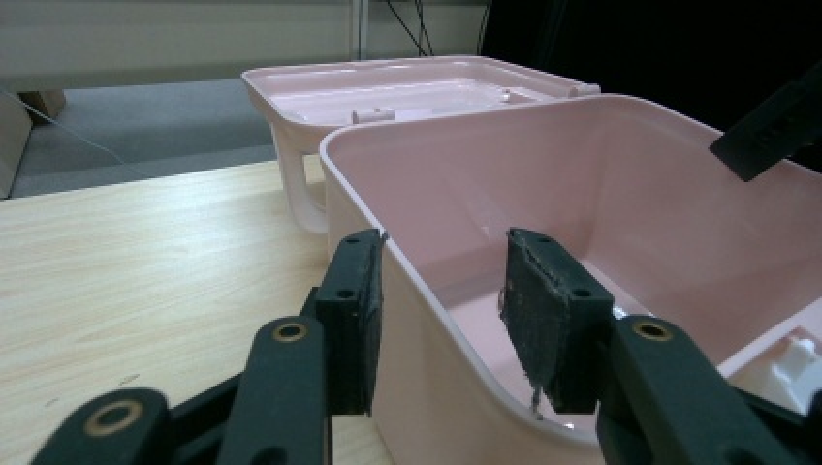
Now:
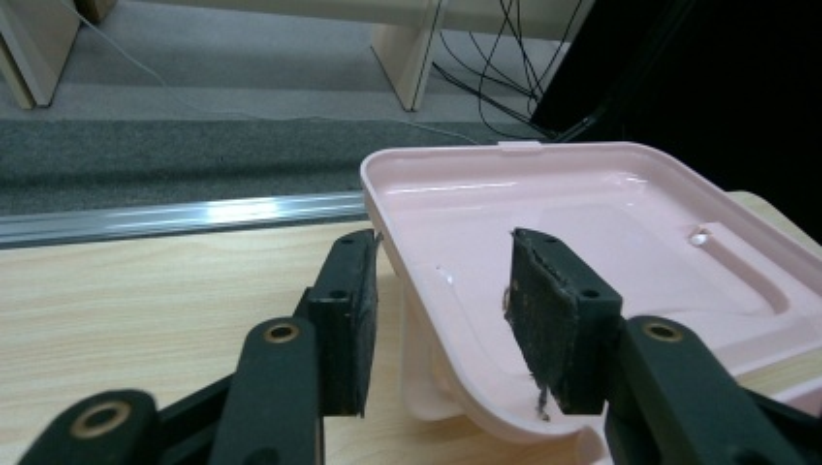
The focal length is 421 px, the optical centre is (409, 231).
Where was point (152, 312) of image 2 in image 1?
[111, 224]
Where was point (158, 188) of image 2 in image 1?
hidden
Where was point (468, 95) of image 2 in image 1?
hidden
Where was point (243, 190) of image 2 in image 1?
hidden
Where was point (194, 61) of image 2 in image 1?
[146, 139]
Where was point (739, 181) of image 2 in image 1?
hidden
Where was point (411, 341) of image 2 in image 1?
[285, 156]
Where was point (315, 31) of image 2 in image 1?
hidden
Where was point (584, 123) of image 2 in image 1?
hidden
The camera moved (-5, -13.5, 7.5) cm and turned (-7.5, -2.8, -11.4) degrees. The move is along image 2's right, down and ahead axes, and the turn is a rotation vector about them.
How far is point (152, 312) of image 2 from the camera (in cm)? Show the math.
Match in image 1: (111, 224)
Lens distortion: small
Without the rotation = (111, 224) rotated by (7.5, 2.8, 11.4) degrees = (148, 114)
Parallax in y = 114 - 312 = -198 px
Pixels from centre = 114 - 231 = -117 px
Depth = (focal length · move down - pixels from centre · move ahead) / parallax = (421 · (-13.5) - (-117) · 7.5) / (-198) = (-5683.5 - (-877.5)) / (-198) = -4806 / (-198) = 24.3 cm
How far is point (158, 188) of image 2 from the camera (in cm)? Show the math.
Match in image 1: hidden, so can't triangulate
Depth ≈ 111.0 cm
